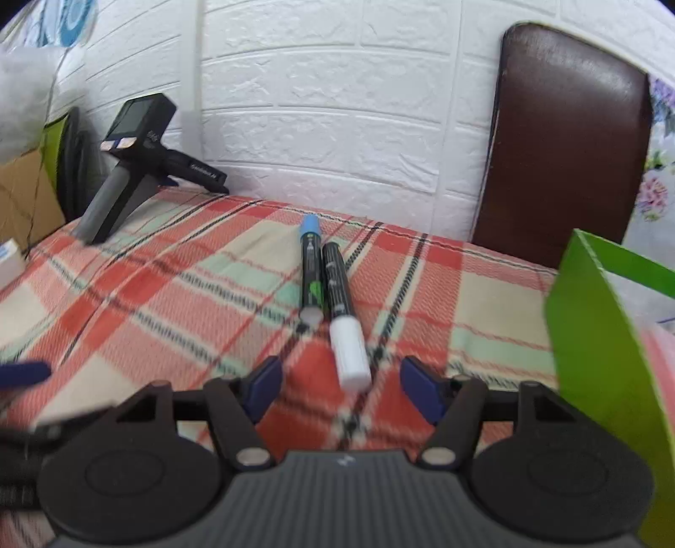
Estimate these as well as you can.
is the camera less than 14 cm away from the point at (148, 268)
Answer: No.
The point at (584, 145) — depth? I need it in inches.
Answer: 8.2 in.
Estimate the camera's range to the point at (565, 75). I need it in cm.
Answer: 18.3 cm.
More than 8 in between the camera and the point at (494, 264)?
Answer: Yes.
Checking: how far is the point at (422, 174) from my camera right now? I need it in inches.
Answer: 12.0 in.
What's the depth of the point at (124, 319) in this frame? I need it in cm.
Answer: 17.1 cm.
